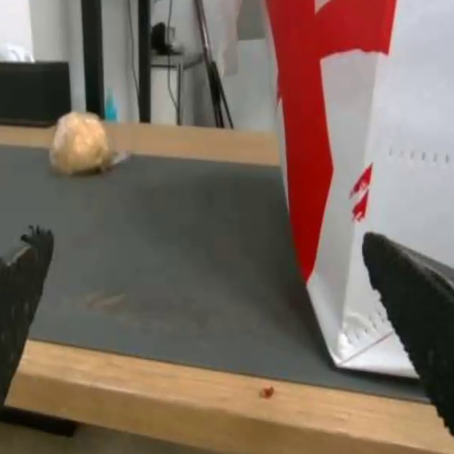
Not the length, the width: how wide is the wad?
(A) 8 cm
(B) 19 cm
(C) 12 cm

A

Give me the depth of the wad.
(A) 49 cm
(B) 30 cm

A

Kindly provide the distance between the bag and the wad.
(A) 15 cm
(B) 66 cm
(C) 40 cm
(D) 24 cm

C

